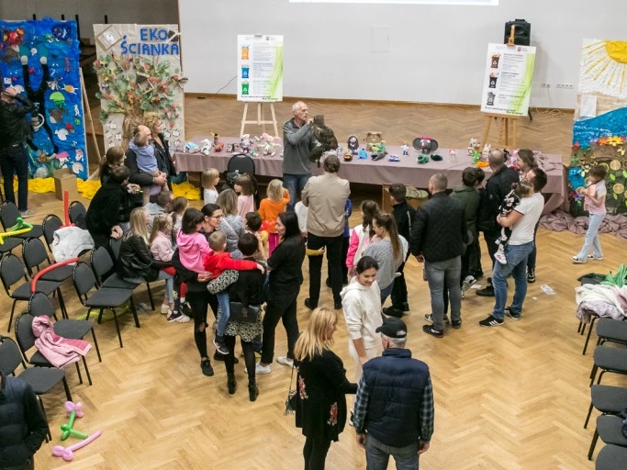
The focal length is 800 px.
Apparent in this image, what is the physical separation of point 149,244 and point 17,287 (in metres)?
1.48

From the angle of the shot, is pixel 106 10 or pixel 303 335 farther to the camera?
pixel 106 10

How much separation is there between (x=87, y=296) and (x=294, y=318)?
7.74 ft

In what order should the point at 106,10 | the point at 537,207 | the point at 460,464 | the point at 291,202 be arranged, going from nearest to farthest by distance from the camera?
the point at 460,464, the point at 537,207, the point at 291,202, the point at 106,10

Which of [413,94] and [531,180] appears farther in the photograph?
[413,94]

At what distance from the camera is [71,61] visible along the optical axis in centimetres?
1074

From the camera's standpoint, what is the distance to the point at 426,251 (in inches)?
276

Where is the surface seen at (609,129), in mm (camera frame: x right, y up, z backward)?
(3547, 1261, -9592)

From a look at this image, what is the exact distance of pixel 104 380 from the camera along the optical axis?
6.76 metres

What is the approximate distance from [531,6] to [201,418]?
954 centimetres

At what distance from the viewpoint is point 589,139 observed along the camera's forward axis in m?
9.68

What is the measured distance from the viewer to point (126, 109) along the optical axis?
11.1 metres

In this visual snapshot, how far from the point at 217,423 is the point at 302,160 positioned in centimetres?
360

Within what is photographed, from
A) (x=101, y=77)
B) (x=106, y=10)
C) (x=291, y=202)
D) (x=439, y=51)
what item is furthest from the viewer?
(x=106, y=10)

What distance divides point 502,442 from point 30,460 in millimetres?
3334

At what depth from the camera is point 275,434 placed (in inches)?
239

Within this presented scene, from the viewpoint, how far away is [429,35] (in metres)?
13.6

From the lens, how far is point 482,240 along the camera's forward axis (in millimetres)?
9519

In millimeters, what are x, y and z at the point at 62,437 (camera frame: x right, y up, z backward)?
(-1882, -1520, -5997)

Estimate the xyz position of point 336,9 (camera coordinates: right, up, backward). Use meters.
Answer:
(0.39, 3.87, -13.70)

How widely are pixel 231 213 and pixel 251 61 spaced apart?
4573 mm

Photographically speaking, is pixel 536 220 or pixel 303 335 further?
pixel 536 220

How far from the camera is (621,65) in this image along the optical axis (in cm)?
937
